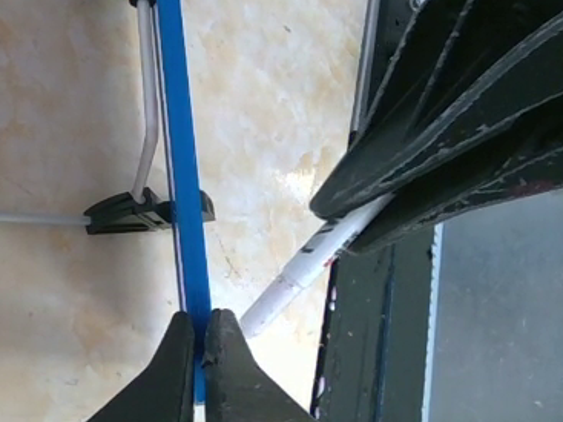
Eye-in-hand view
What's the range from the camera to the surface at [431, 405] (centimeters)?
About 54.0 centimeters.

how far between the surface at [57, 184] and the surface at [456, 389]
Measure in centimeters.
About 39.0 centimeters.

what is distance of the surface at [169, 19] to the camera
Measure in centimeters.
About 16.1 centimeters.

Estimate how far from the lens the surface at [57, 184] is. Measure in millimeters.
About 338 millimeters.

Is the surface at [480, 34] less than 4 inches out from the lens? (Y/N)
N.

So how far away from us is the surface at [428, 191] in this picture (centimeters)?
About 20.0 centimeters.

